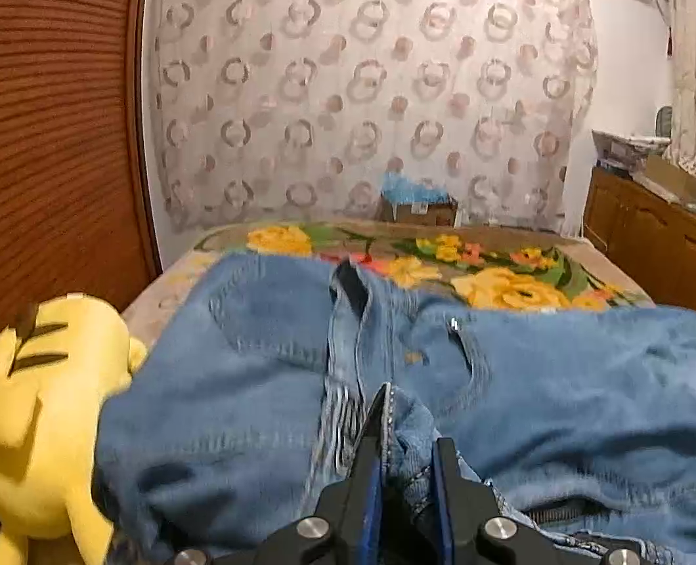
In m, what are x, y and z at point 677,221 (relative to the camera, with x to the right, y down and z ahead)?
(1.381, -0.331, 1.300)

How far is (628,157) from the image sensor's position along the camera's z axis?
1.677 m

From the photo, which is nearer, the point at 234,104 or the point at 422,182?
the point at 234,104

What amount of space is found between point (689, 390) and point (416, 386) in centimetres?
23.6

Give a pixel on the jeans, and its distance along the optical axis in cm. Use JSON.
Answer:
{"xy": [546, 396], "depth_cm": 25.4}

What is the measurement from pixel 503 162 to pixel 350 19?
107.8 cm

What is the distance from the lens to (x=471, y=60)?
1738 millimetres

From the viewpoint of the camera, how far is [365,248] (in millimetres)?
1258

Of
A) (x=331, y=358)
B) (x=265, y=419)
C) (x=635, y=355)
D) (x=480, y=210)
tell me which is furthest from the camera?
(x=480, y=210)

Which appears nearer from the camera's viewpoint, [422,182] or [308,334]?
[308,334]

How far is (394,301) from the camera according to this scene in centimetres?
34.4

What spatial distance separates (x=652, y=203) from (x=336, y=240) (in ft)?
4.792

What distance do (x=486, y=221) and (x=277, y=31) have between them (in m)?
1.481

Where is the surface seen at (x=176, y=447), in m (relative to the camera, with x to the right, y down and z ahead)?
(-0.087, 0.076, 0.175)

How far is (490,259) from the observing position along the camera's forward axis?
1.213 meters

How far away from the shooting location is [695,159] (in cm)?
144.3

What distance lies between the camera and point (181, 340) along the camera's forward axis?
0.265 metres

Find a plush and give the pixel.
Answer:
(47, 409)

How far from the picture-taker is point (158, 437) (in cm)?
17.7
